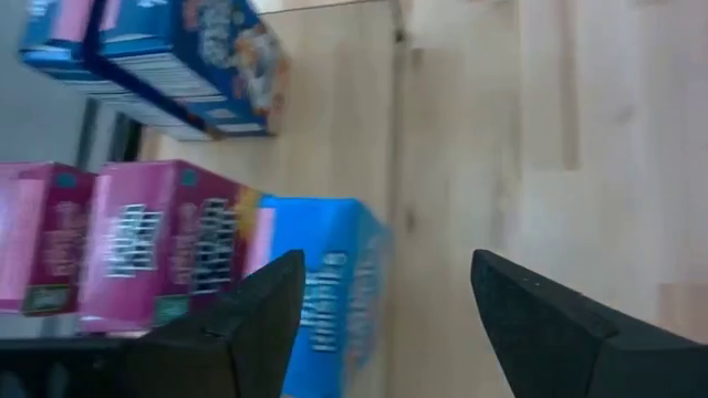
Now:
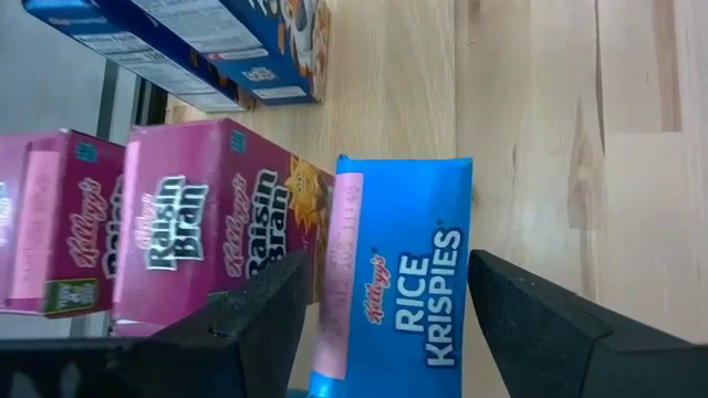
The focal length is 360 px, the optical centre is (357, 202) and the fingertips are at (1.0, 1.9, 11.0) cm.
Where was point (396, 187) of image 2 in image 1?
[302, 216]
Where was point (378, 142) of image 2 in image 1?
[325, 170]
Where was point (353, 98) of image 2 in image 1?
[305, 131]
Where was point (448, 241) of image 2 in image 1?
[337, 260]
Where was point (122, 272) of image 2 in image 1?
[90, 279]
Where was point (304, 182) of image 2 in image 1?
[250, 208]
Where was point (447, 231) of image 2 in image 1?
[336, 253]
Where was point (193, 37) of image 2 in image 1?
[162, 85]
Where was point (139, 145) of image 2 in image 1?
[109, 178]
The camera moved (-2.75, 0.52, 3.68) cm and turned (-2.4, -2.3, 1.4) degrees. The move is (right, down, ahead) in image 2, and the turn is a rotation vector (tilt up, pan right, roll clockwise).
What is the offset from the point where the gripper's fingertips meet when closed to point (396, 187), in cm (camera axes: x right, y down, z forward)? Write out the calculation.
Match in image 1: (302, 216)
Lens distortion: small
Without the rotation = (302, 216) rotated by (2.4, 2.3, -1.4) degrees = (317, 202)
Shift in x = 317 − 396 = -79 px
Pixels from centre = 317 − 357 = -40 px
Depth = (focal length × move right − pixels from centre × move ahead) ÷ shift = (360 × (-2.75) − (-40) × 3.68) ÷ (-79) = (-990 − (-147.2)) ÷ (-79) = -842.8 ÷ (-79) = 10.7 cm
Right of the camera = (x − centre x) × depth ÷ focal length = (396 − 357) × 10.7 ÷ 360 = 1.2 cm
Down from the camera = (y − centre y) × depth ÷ focal length = (187 − 202) × 10.7 ÷ 360 = -0.4 cm
From the fingertips = (right, down, depth) − fingertips = (1.2, -0.4, 10.7) − (1.0, 1.9, 11.0) = (0.2, -2.3, -0.3) cm
Between the fingers? no
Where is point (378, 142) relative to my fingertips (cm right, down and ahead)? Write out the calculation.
Match in image 1: (325, 170)
Lens distortion: small
Without the rotation = (325, 170) rotated by (2.4, 2.3, -1.4) degrees = (338, 155)
Shift in x = 338 − 378 = -40 px
Pixels from centre = 338 − 357 = -19 px
Depth = (focal length × move right − pixels from centre × move ahead) ÷ shift = (360 × (-2.75) − (-19) × 3.68) ÷ (-40) = (-990 − (-69.92)) ÷ (-40) = -920.08 ÷ (-40) = 23.0 cm
Right of the camera = (x − centre x) × depth ÷ focal length = (378 − 357) × 23.0 ÷ 360 = 1.3 cm
Down from the camera = (y − centre y) × depth ÷ focal length = (142 − 202) × 23.0 ÷ 360 = -3.8 cm
From the fingertips = (right, down, depth) − fingertips = (1.3, -3.8, 23.0) − (1.0, 1.9, 11.0) = (0.3, -5.7, 12.0) cm
Between the fingers? no
